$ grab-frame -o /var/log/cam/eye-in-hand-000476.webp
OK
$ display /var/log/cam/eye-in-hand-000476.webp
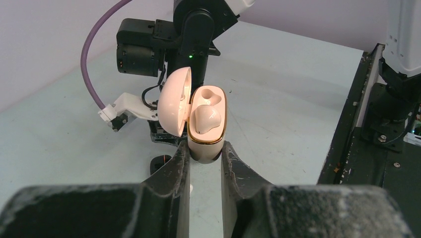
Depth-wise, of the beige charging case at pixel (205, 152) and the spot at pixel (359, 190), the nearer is the spot at pixel (359, 190).
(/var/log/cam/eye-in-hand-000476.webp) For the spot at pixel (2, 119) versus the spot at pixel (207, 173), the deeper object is the spot at pixel (2, 119).
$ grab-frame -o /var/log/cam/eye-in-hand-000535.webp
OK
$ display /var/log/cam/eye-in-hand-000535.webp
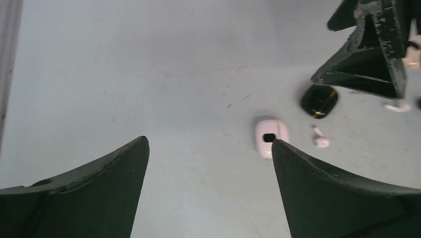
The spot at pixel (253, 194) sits 298 mm from the camera.
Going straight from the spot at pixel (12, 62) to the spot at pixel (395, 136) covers 619 mm.
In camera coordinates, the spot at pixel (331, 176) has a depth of 85 mm.
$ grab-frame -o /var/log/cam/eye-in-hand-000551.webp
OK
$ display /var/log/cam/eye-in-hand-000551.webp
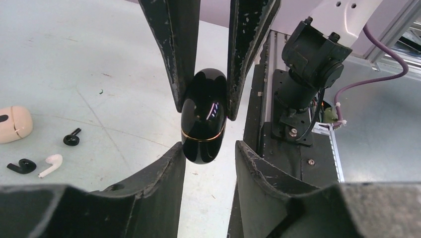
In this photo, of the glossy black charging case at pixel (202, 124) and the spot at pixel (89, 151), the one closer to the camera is the glossy black charging case at pixel (202, 124).
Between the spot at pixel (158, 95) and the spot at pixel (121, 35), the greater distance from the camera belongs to the spot at pixel (121, 35).
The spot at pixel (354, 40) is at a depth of 282 mm.
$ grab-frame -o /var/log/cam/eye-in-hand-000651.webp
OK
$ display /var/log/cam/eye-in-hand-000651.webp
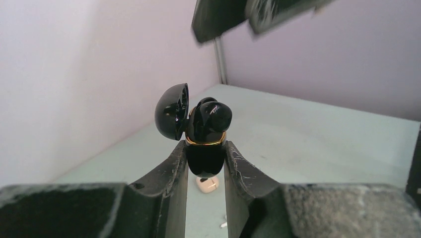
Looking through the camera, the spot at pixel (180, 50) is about 804 mm away.
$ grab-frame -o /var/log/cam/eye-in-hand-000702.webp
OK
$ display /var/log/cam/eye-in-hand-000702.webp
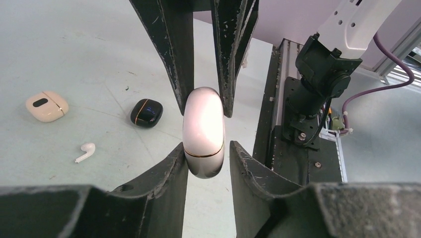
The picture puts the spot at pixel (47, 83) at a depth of 365 mm.
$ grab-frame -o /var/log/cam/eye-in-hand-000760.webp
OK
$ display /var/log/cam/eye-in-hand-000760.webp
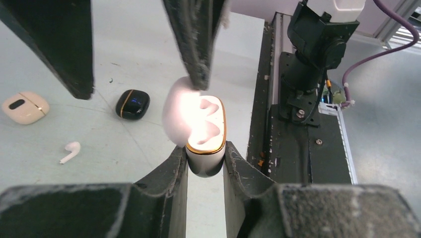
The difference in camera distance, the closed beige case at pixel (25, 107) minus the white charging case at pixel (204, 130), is 175 mm.
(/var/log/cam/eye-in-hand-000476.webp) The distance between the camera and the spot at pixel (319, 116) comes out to 476 mm.
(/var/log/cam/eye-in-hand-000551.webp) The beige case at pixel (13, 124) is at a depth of 270 mm.
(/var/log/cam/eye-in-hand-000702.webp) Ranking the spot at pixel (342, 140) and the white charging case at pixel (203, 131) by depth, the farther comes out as the spot at pixel (342, 140).
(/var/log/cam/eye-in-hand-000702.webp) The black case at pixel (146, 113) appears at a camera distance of 337 mm.
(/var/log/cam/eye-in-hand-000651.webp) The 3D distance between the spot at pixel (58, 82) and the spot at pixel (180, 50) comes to 412 mm.
